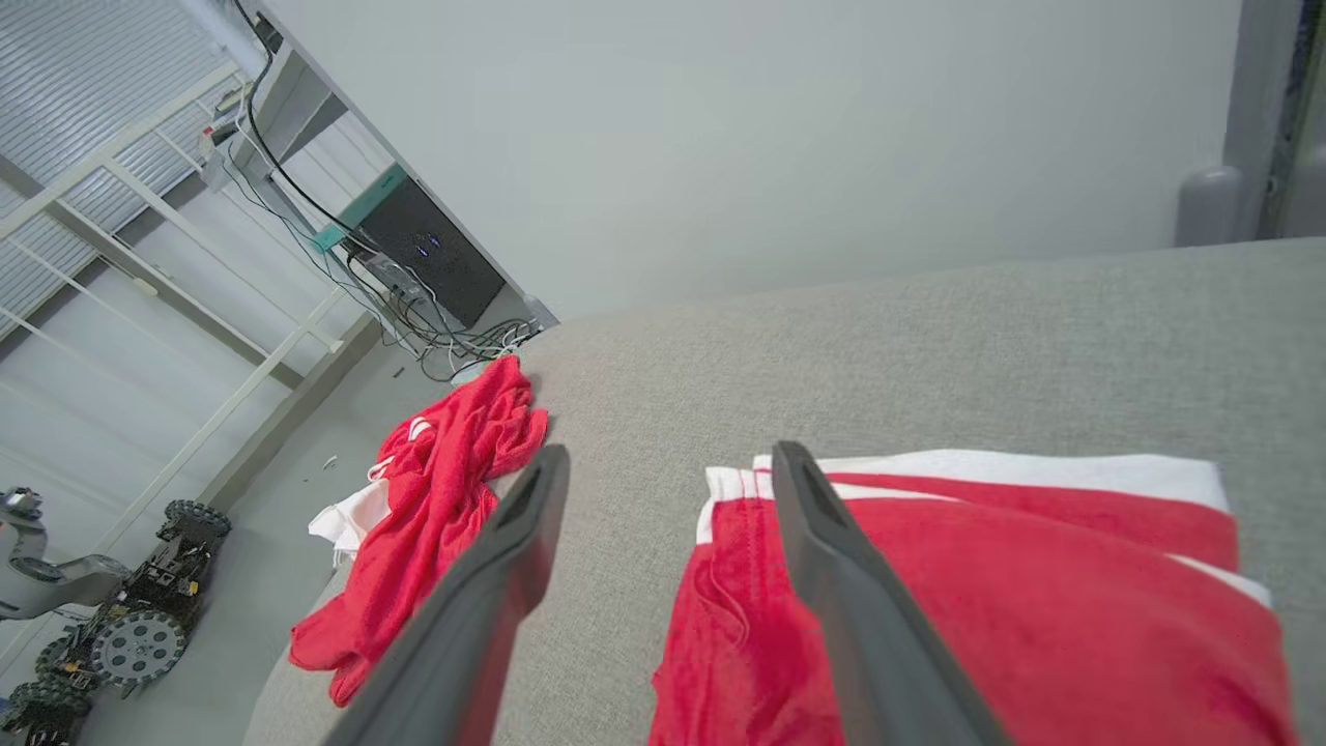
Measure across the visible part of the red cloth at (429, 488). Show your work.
Actual span ≈ 25.5 cm
Edge pixels: (302, 667), (518, 364)
Apparent span = √((518 - 302)² + (667 - 364)²) = 372 px
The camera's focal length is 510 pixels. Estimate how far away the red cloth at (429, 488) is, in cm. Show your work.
Distance = focal length × actual span / apparent span = 510 × 25.5 / 372 = 35.0 cm
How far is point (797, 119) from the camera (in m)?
0.501
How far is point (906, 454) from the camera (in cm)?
21.6
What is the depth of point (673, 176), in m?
0.619
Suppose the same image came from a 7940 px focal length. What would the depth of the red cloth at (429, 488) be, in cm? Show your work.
Distance = focal length × actual span / apparent span = 7940 × 25.5 / 372 = 544.3 cm
